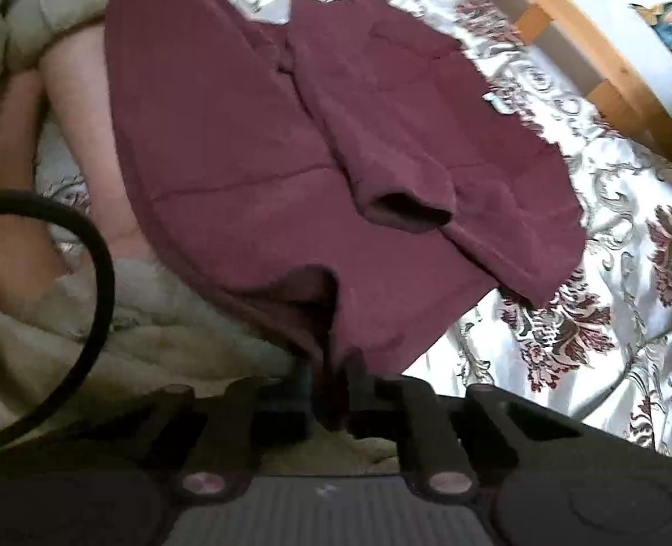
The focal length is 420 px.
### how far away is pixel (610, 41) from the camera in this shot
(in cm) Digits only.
54.4

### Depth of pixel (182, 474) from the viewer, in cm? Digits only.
5.7

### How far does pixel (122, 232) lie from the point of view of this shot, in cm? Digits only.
21.1

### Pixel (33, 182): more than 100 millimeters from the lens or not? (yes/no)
yes

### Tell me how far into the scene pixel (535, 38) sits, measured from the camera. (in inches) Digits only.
24.9

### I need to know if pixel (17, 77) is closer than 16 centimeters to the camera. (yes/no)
no

